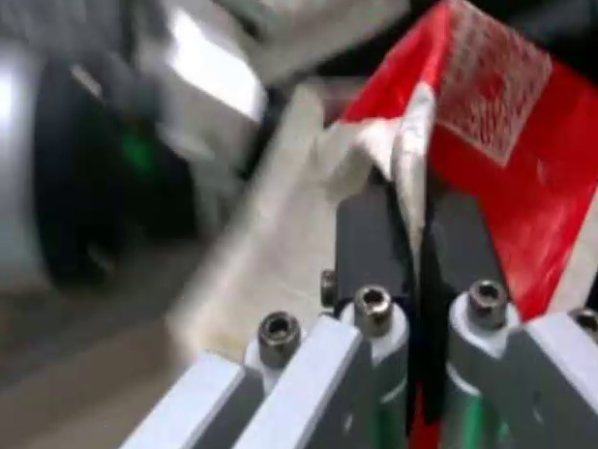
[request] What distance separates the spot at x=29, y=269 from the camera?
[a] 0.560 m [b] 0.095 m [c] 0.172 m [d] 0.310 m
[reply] c
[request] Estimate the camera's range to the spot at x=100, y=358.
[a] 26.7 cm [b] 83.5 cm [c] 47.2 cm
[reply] b
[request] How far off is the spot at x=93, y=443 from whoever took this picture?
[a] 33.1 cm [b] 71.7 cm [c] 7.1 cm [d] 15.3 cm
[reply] b
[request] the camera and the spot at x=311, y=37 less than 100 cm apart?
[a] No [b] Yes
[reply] b
